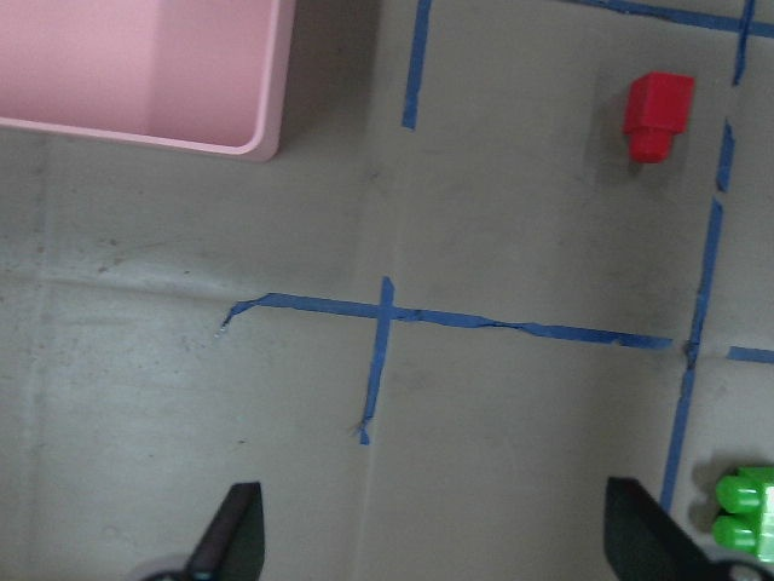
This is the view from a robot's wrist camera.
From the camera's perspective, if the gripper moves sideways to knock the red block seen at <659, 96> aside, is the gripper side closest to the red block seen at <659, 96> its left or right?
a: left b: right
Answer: b
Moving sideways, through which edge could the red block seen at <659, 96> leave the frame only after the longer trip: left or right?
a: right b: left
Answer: b
